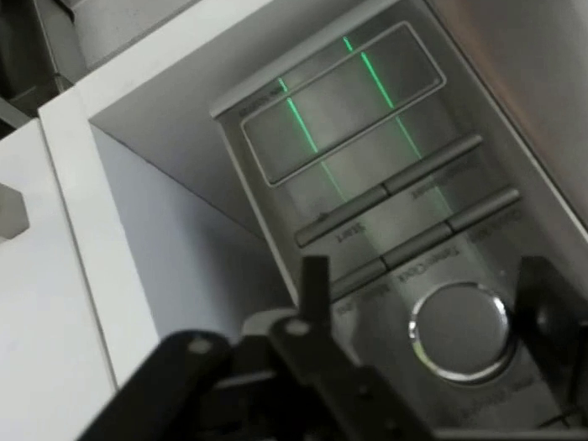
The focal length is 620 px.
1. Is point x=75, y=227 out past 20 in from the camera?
no
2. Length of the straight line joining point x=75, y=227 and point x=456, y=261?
134 mm
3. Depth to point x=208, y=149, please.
281 mm
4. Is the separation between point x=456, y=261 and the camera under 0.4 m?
yes
